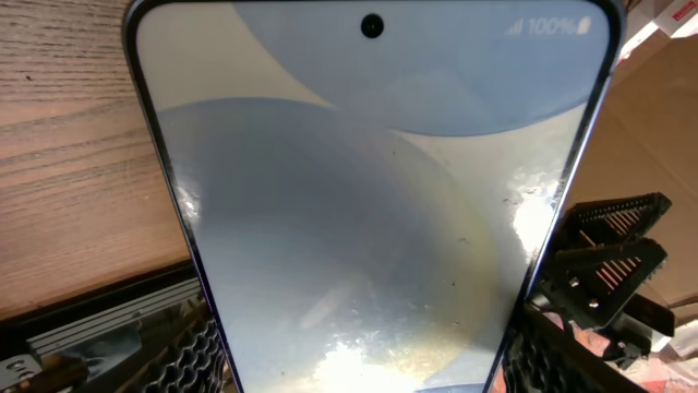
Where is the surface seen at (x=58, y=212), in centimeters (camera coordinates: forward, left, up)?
(18.6, 15.5, -0.8)

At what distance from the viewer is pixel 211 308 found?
86 millimetres

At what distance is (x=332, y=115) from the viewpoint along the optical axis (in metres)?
0.06

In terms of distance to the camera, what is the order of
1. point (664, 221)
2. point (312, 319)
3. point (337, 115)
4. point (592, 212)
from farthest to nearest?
point (664, 221) → point (592, 212) → point (312, 319) → point (337, 115)

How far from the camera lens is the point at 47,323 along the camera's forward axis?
27.1 centimetres

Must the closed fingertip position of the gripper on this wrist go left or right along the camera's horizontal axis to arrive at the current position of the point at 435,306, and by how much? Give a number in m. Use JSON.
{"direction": "right", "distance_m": 0.021}

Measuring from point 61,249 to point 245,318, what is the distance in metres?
0.20

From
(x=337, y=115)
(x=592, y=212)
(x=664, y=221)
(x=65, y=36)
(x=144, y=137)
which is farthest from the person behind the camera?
(x=664, y=221)

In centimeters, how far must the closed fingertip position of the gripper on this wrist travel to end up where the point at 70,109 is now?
13.7

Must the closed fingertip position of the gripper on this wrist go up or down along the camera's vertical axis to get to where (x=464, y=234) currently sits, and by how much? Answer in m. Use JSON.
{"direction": "up", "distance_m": 0.026}

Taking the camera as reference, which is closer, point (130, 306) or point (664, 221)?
point (130, 306)

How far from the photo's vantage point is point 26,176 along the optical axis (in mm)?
156

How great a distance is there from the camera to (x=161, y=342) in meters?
0.08

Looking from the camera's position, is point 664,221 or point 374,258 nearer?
point 374,258

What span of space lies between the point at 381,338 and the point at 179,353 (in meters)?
0.05

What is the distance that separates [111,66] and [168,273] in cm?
23.0

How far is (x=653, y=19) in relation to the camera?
0.37 m

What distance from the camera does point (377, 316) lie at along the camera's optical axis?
8.6cm

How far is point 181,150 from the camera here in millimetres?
65

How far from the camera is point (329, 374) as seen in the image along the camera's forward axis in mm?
99

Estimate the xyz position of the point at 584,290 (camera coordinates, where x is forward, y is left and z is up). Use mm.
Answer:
(286, -190, -76)

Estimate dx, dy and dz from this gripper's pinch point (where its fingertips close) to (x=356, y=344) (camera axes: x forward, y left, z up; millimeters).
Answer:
(-4, -3, -4)

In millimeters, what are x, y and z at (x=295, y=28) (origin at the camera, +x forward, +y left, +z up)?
(56, 9, 27)

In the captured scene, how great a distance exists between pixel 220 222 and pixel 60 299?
0.937ft

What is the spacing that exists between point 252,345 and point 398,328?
0.04m

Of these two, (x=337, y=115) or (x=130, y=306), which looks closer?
(x=337, y=115)

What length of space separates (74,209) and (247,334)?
0.16 meters
